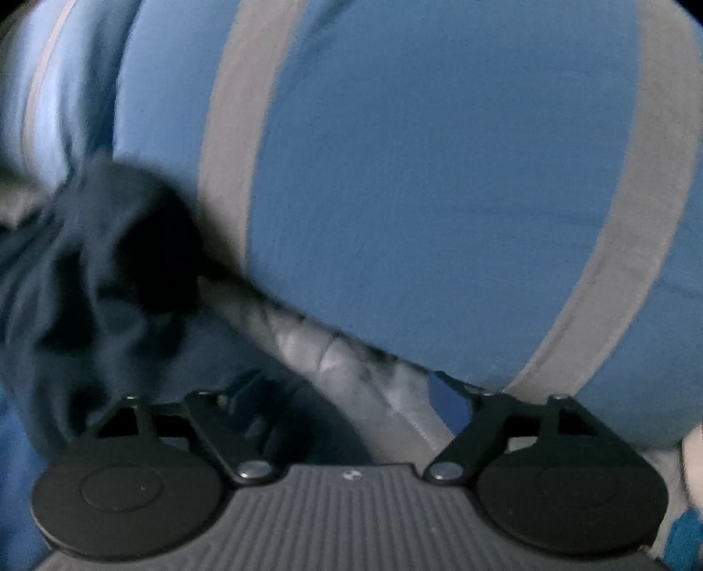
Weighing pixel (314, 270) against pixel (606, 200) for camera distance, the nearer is pixel (606, 200).
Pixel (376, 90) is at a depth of 12.5cm.
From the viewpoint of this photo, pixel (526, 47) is 9.5cm away.
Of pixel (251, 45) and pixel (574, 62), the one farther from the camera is pixel (251, 45).
